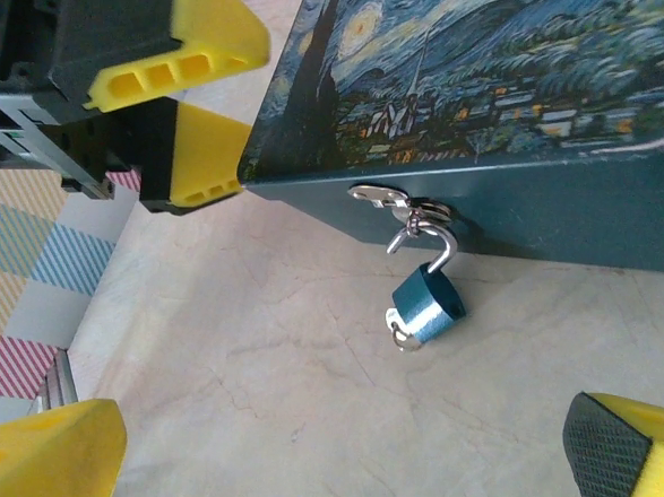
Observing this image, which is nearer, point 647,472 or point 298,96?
point 647,472

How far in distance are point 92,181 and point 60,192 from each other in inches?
20.77

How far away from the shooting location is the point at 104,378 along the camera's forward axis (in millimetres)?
465

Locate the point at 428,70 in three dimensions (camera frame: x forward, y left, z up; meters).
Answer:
(0.123, -0.027, 0.050)

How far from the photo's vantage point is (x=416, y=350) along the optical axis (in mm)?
184

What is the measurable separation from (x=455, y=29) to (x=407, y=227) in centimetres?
6.1

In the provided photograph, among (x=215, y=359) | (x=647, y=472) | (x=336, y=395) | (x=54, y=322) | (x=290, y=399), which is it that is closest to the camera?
(x=647, y=472)

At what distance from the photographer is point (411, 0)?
142mm

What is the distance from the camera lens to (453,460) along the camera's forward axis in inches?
6.14

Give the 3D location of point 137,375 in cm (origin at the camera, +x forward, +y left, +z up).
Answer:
(40.2, 17.7, -11.6)

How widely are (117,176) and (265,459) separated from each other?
571 mm

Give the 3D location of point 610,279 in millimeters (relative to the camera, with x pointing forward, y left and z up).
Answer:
(139, -89, -10)

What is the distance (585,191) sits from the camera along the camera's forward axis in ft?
0.309

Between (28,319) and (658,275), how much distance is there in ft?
2.449

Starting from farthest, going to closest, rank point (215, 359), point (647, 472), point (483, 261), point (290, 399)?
1. point (215, 359)
2. point (290, 399)
3. point (483, 261)
4. point (647, 472)

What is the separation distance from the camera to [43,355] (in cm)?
66.0

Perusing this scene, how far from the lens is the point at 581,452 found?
0.087 m

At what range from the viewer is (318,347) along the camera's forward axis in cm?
23.2

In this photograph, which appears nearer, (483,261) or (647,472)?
(647,472)

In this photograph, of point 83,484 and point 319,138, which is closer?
point 83,484

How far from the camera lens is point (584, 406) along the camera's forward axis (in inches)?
3.36

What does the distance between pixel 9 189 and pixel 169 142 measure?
50.5 centimetres

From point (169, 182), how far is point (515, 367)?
0.602 ft
